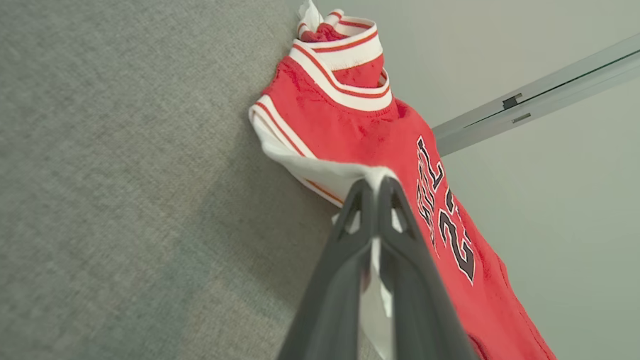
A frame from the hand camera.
So how far away from us is the metal rail at x=621, y=57 in this picture? 19.4 inches
Is it more than 40 inches from the camera to the spot at x=633, y=110? Yes or no? no
How far is the spot at x=633, y=110 from the metal rail at x=621, y=57? 4.3 inches
